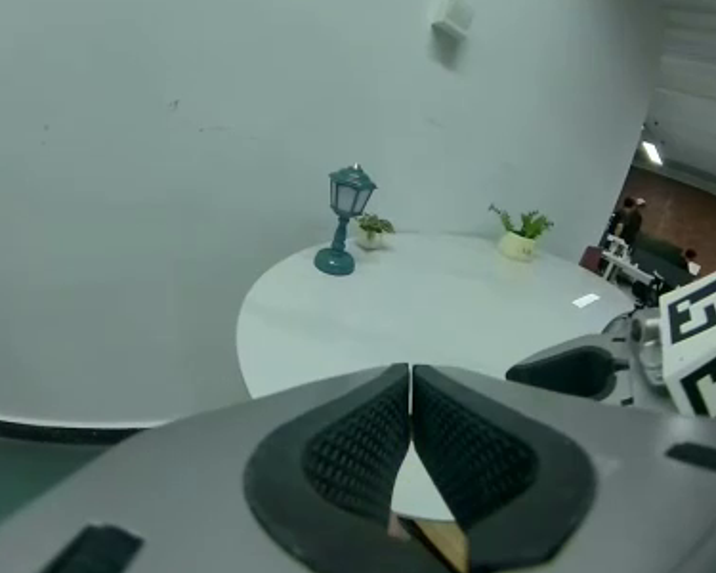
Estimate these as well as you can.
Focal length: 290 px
Of the spot at (x=508, y=52) and the spot at (x=646, y=37), the one nearer the lens is the spot at (x=508, y=52).
A string stretched from the spot at (x=646, y=37) to the spot at (x=432, y=386) would measure 2.37 m.
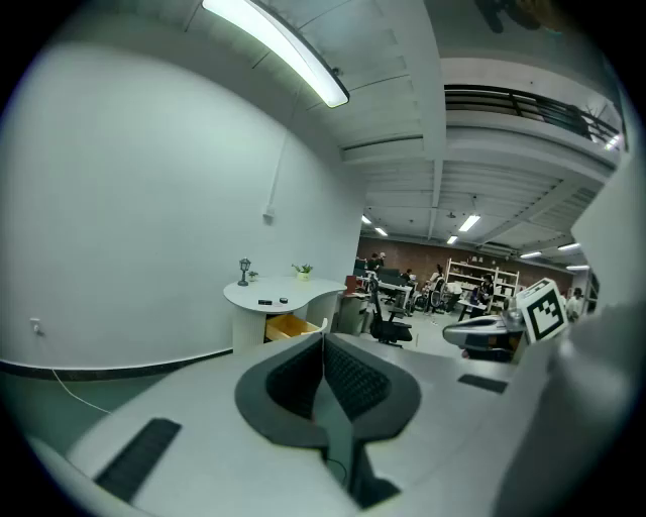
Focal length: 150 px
Of the spot at (x=390, y=142) and the spot at (x=213, y=187), the one nearer the lens is the spot at (x=213, y=187).
A string stretched from the spot at (x=454, y=263) to the spot at (x=294, y=316) would measure 5.99 m.
